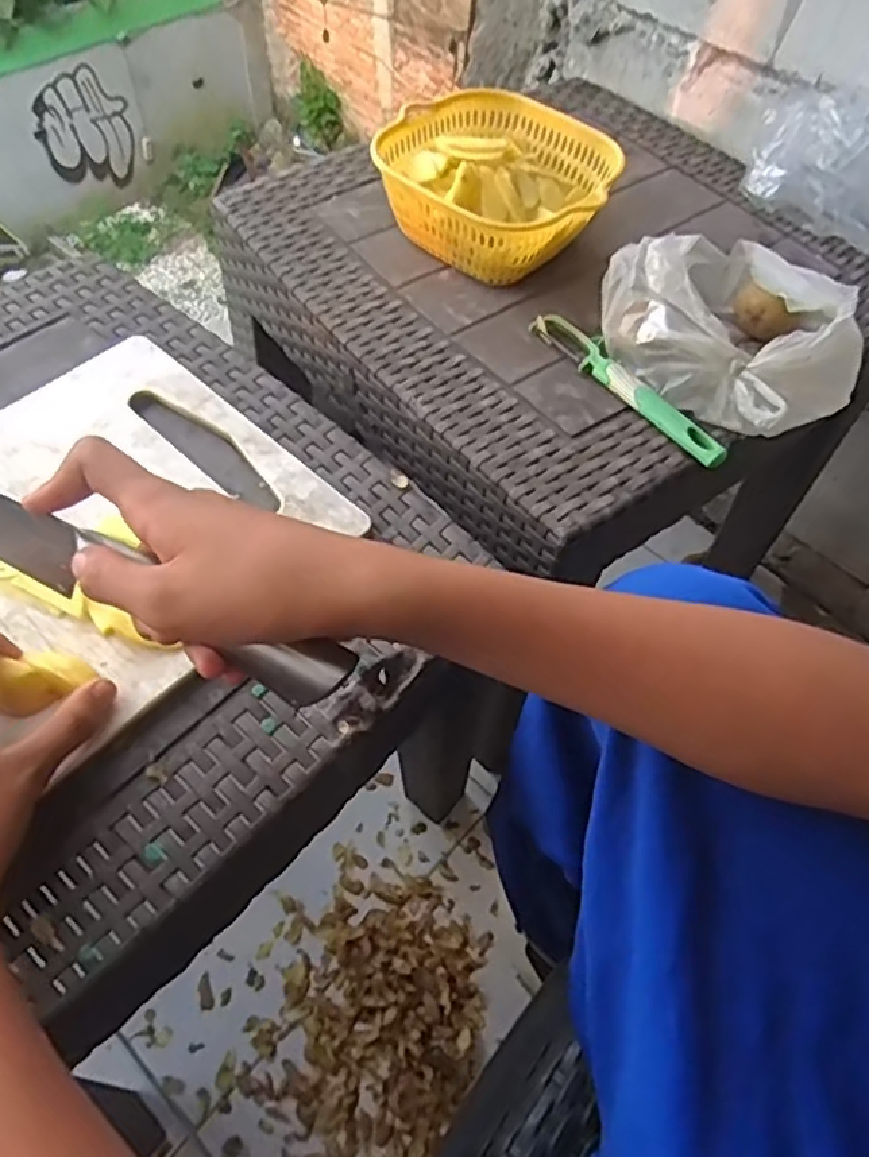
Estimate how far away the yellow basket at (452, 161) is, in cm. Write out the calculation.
Edge pixels: (387, 123), (584, 229)
True size: about 18.0 cm
Size in the image = sqrt((584 - 387)^2 + (229 - 123)^2) = 224 px
Focal length: about 770 px
Depth = focal length * true size / size in the image = 770 * 18.0 / 224 = 61.9 cm
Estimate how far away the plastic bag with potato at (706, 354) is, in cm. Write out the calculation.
Edge pixels: (602, 334), (863, 334)
True size: about 18.3 cm
Size in the image = 863 - 602 = 261 px
Depth = focal length * true size / size in the image = 770 * 18.3 / 261 = 54.0 cm
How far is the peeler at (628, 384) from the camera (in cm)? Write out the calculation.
Edge pixels: (540, 315), (721, 463)
True size: about 16.7 cm
Size in the image = sqrt((721 - 540)^2 + (463 - 315)^2) = 234 px
Depth = focal length * true size / size in the image = 770 * 16.7 / 234 = 55.0 cm
